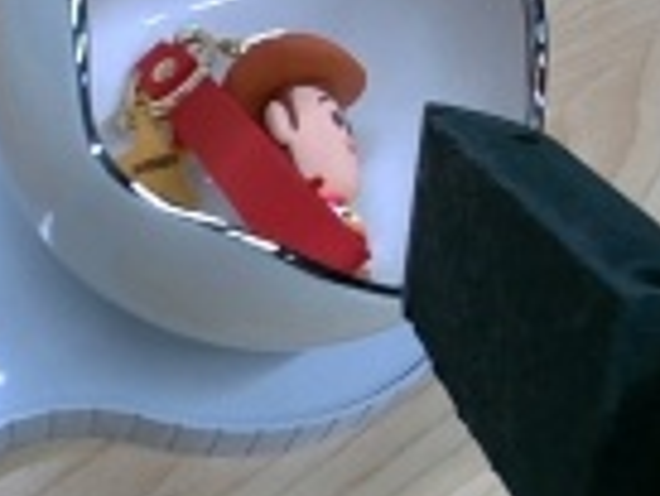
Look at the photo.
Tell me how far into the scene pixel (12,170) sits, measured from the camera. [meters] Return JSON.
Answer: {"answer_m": 0.222}
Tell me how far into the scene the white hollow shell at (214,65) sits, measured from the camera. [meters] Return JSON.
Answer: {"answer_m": 0.287}
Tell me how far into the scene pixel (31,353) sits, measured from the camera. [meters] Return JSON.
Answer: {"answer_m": 0.256}
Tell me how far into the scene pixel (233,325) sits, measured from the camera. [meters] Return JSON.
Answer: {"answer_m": 0.229}
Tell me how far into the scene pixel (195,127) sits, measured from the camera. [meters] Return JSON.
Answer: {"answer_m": 0.261}
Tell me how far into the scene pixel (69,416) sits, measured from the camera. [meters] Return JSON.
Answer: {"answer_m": 0.255}
